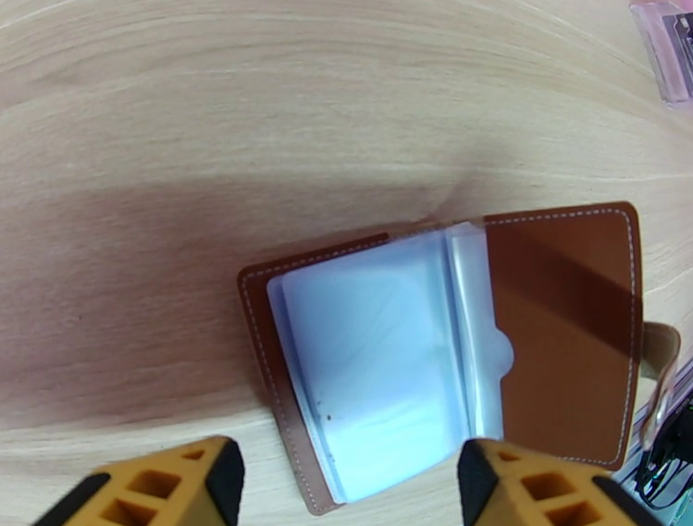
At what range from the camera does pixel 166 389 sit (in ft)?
0.40

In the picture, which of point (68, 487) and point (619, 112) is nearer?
point (68, 487)

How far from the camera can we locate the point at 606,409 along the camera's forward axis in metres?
0.11

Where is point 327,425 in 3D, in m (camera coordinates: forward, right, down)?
(0.130, -0.007, 0.058)

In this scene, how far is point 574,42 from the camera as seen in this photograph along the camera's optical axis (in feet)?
0.60

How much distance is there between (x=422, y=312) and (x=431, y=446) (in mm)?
58

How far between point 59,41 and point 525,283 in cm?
20.1

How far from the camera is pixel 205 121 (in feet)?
0.40

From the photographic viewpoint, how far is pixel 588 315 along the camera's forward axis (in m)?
0.11

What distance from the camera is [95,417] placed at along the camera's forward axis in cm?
11.2

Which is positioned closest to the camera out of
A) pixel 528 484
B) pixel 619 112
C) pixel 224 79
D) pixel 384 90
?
pixel 528 484

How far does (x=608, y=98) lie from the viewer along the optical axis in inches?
7.71

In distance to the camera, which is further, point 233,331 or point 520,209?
point 520,209

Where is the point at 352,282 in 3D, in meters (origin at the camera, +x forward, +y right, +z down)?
(0.131, 0.002, 0.006)

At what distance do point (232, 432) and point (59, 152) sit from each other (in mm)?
121

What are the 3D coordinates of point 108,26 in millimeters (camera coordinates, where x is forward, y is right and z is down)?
(104, -91, -91)

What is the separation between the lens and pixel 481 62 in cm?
15.8

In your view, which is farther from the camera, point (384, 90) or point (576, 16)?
point (576, 16)

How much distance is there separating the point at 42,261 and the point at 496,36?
0.22 meters

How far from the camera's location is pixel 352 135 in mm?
139

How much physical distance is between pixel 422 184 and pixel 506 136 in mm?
55

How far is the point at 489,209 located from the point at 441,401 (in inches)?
3.31

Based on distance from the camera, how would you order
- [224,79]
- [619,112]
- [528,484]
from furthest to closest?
[619,112] → [224,79] → [528,484]
